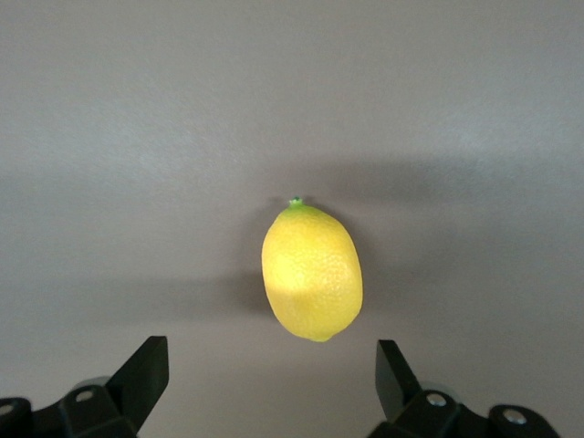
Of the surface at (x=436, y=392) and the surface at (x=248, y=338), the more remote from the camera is the surface at (x=248, y=338).
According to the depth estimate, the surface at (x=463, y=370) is 11 inches from the camera.
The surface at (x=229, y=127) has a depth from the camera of 10 inches.
